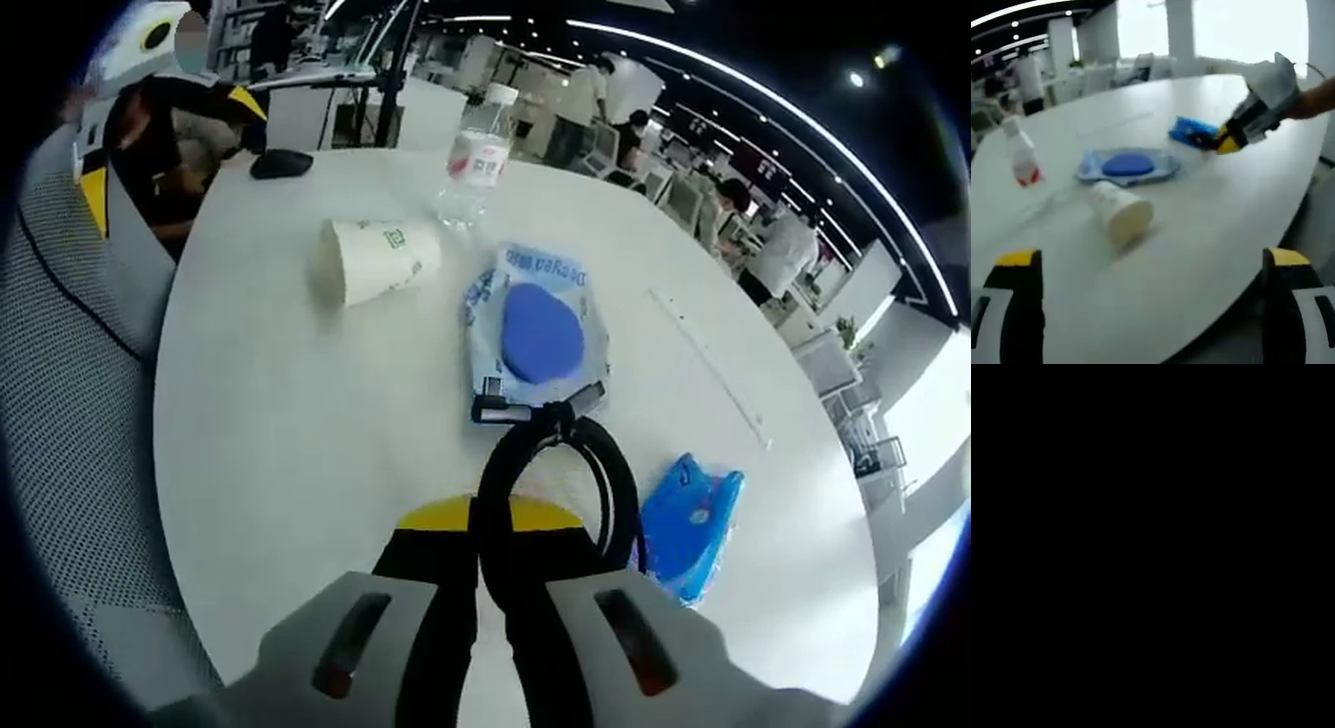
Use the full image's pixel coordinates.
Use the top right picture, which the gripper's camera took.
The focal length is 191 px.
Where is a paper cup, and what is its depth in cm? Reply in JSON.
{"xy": [1122, 212], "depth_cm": 22.4}
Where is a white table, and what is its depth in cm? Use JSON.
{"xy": [1214, 230], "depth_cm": 25.9}
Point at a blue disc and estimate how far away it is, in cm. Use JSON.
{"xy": [1127, 166], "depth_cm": 38.5}
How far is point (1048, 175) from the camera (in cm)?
40.3
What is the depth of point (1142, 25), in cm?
304.1
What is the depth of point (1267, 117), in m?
0.243
